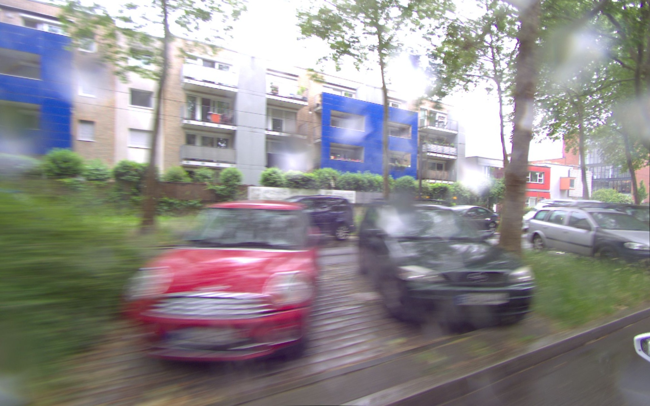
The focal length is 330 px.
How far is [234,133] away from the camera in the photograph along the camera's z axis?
26.5 m

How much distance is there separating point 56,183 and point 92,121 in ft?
21.7

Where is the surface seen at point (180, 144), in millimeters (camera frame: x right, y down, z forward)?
(-10308, -4092, 23334)

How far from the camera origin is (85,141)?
856 inches

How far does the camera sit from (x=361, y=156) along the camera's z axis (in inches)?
1236

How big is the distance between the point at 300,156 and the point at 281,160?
1.73m

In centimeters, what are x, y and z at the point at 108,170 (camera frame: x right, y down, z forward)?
(-1241, -189, 1885)

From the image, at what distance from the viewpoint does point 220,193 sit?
21.5 meters

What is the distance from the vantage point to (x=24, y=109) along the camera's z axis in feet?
66.1

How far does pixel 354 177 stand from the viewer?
27343mm

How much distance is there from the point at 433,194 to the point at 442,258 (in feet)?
95.8

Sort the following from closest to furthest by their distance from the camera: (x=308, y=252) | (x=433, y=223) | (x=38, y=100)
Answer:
(x=308, y=252)
(x=433, y=223)
(x=38, y=100)

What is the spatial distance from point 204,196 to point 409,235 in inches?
692

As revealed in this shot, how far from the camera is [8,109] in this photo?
1977cm

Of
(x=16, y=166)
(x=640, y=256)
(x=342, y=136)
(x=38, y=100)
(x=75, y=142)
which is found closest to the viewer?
(x=640, y=256)

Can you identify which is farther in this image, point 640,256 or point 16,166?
point 16,166

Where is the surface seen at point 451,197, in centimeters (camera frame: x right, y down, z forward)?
(1257, -81, 3368)

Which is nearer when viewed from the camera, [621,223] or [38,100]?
[621,223]

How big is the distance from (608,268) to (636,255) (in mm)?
2193

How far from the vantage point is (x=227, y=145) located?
86.8 ft

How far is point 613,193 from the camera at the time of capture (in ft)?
198

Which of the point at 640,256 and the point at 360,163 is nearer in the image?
the point at 640,256

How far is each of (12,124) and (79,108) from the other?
3.69 meters
